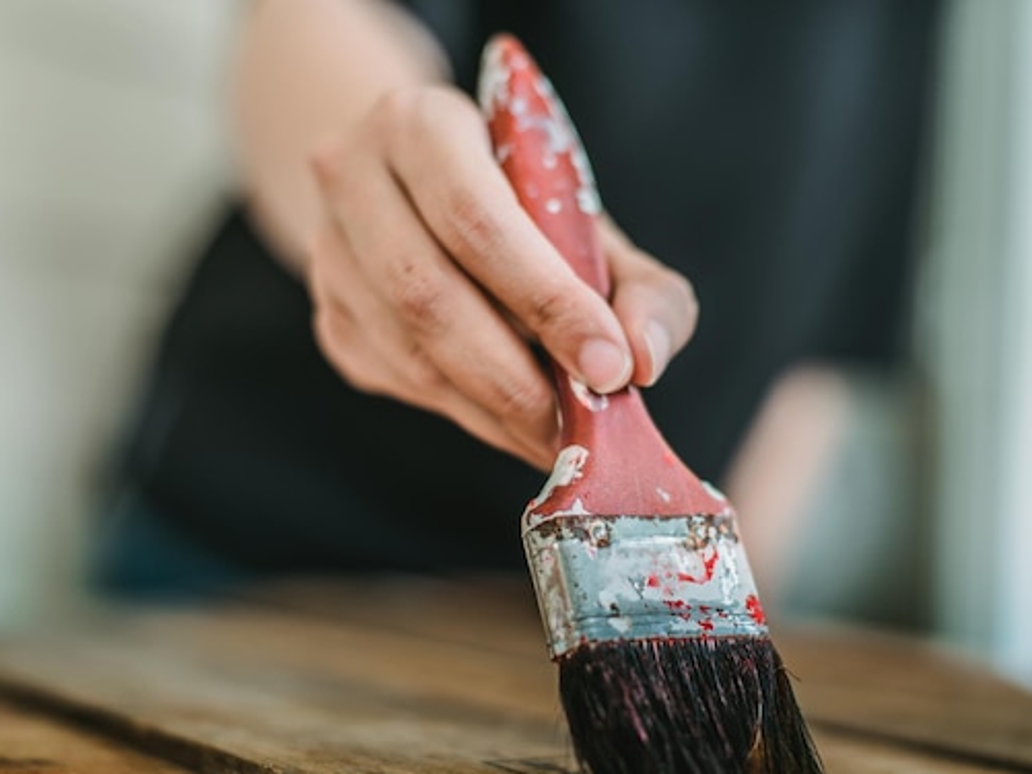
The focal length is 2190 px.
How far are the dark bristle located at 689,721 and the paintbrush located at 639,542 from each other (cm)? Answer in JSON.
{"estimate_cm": 4.1}
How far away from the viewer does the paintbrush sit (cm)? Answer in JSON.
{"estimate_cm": 48.9}
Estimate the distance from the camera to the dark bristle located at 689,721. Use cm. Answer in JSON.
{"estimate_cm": 48.0}
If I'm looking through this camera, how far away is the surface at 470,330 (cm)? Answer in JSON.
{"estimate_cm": 54.6}
